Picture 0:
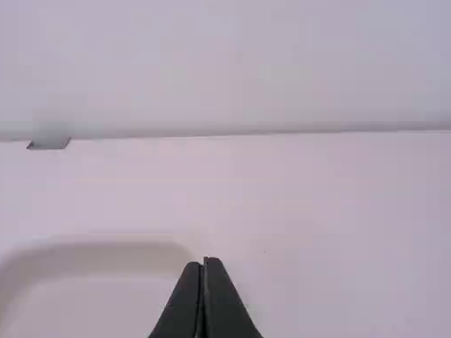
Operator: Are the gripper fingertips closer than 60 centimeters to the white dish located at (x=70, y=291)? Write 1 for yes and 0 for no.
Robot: 1
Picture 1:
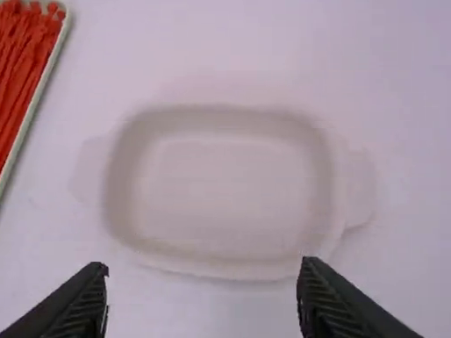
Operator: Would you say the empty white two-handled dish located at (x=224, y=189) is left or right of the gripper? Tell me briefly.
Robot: Right, I think.
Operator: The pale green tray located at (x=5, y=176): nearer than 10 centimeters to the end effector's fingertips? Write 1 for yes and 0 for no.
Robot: 0
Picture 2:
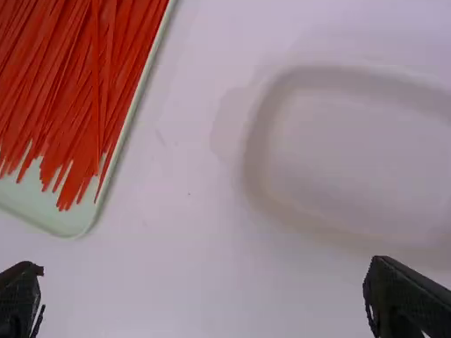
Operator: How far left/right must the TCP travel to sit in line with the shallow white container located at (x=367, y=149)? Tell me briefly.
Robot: Approximately 13.6 centimeters to the right.
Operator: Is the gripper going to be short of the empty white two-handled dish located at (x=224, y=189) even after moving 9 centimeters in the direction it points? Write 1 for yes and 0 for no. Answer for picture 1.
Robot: 1
